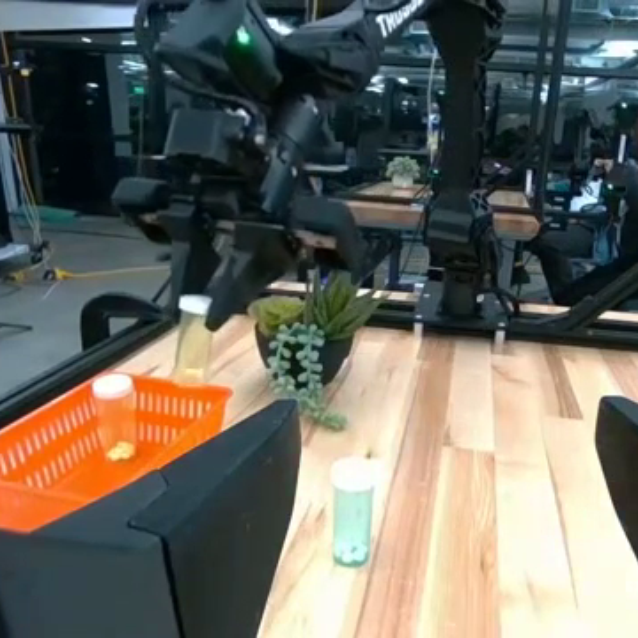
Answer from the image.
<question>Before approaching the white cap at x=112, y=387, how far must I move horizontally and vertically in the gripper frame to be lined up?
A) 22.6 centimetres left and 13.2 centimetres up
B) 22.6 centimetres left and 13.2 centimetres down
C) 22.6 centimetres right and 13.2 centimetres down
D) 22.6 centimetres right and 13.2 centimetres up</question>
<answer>B</answer>
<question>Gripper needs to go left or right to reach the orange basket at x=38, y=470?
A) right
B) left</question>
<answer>B</answer>
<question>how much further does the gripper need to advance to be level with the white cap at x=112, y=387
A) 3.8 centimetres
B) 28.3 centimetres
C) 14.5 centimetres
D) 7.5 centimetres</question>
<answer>B</answer>
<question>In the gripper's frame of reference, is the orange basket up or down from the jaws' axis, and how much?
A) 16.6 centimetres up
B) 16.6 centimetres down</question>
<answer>B</answer>
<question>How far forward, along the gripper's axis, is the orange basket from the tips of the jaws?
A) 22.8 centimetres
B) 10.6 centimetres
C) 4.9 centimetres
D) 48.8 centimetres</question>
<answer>A</answer>
